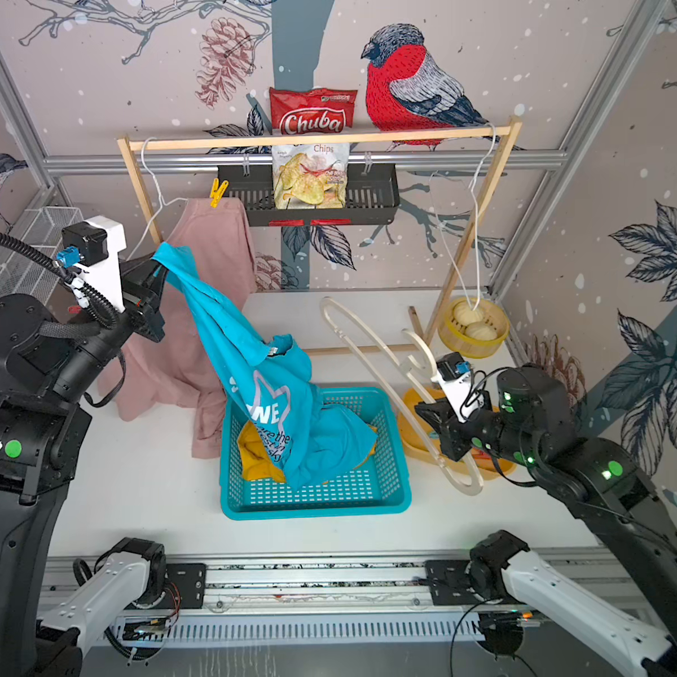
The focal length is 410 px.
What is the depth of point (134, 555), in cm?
64.5
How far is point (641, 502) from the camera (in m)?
0.43
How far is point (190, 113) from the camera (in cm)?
89.1
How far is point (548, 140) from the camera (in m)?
0.93
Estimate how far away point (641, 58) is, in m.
0.77
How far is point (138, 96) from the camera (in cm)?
86.6
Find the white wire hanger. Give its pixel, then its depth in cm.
(434, 174), 102.1 cm
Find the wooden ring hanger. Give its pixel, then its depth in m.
(419, 364), 0.609 m
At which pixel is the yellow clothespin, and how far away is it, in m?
(218, 190), 0.782 m
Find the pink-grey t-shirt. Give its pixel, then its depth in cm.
(183, 373), 91.1 cm
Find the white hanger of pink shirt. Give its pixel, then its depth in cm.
(143, 142), 61.0 cm
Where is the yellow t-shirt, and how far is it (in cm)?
(258, 464), 85.7 cm
